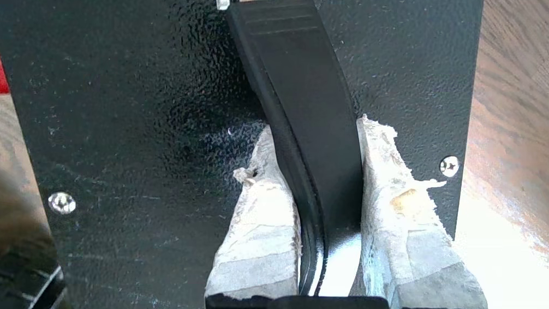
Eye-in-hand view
Q1. Can you tell if point column 521, row 24 is closer to the camera than point column 503, row 192?
A) Yes
B) No
A1. A) Yes

Q2. How far would I have to move to get from point column 518, row 145 to point column 521, row 24 in a straight line?
A) 226 mm
B) 331 mm
C) 485 mm
D) 154 mm
A2. D) 154 mm

Q3. From this vantage point, how far off is point column 517, row 130?
A) 208 mm
B) 445 mm
A3. B) 445 mm

Q4. closest to cam between point column 513, row 166 and point column 37, row 290?
A) point column 513, row 166
B) point column 37, row 290
A4. B) point column 37, row 290

